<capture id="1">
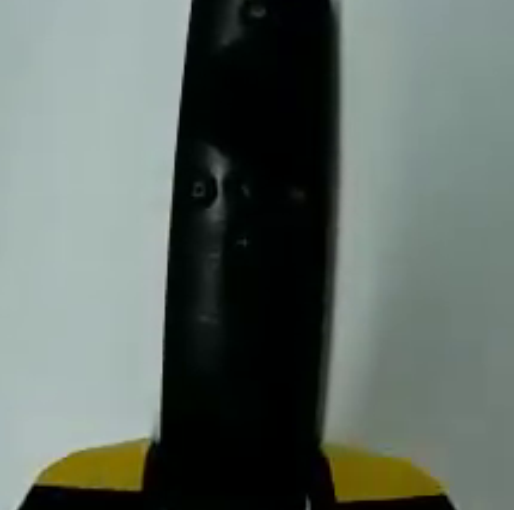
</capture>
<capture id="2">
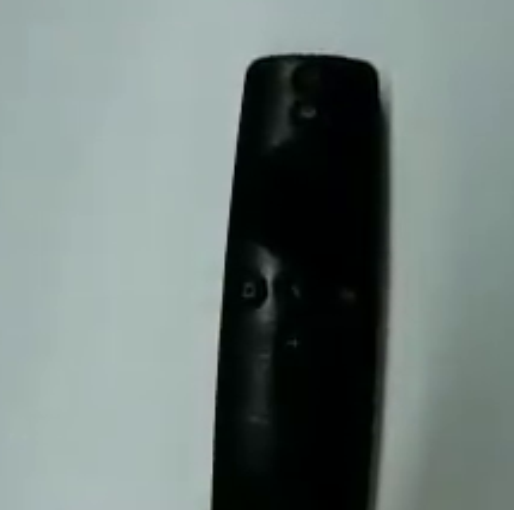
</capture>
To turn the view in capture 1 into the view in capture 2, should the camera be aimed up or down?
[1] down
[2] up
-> 2
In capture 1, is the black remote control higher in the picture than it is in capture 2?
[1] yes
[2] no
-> 1
